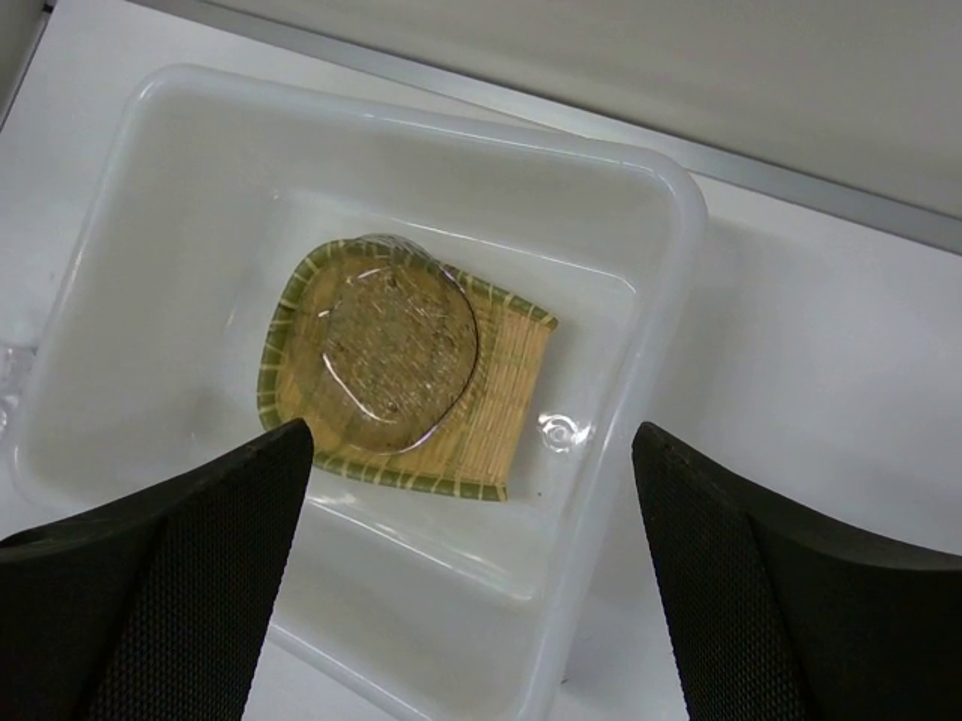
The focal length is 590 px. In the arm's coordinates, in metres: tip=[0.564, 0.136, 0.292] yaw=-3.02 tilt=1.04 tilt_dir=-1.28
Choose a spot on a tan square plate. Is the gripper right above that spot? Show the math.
Tan square plate: at (513, 383)
Spot straight below the gripper: (597, 441)
Offset right in the picture ≈ -0.053 m
Offset up in the picture ≈ 0.039 m
Picture right, in the arm's axes = (cos(yaw), sin(yaw)) = (cos(-3.02), sin(-3.02)) = (-0.993, -0.121)
Picture up, in the arm's axes = (-sin(yaw), cos(yaw)) = (0.121, -0.993)
Move = offset right × picture right + offset up × picture up = -0.053 × (-0.993, -0.121) + 0.039 × (0.121, -0.993) = (0.057, -0.032) m
New position = tip + move = (0.564, 0.136) + (0.057, -0.032) = (0.621, 0.104) m
Length of the move = √(0.057² + (-0.032)²) = 0.065 m
Lined up (within 0.02 m)? 0.065 ≥ 0.02, so no
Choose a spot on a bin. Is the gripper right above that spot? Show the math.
Bin: at (662, 173)
Spot straight below the gripper: (597, 441)
Offset right in the picture ≈ 0.050 m
Offset up in the picture ≈ 0.130 m
Picture right, in the arm's axes = (cos(yaw), sin(yaw)) = (cos(-3.02), sin(-3.02)) = (-0.993, -0.121)
Picture up, in the arm's axes = (-sin(yaw), cos(yaw)) = (0.121, -0.993)
Move = offset right × picture right + offset up × picture up = 0.050 × (-0.993, -0.121) + 0.130 × (0.121, -0.993) = (-0.034, -0.135) m
New position = tip + move = (0.564, 0.136) + (-0.034, -0.135) = (0.530, 0.001) m
Length of the move = √((-0.034)² + (-0.135)²) = 0.139 m
Lined up (within 0.02 m)? 0.139 ≥ 0.02, so no
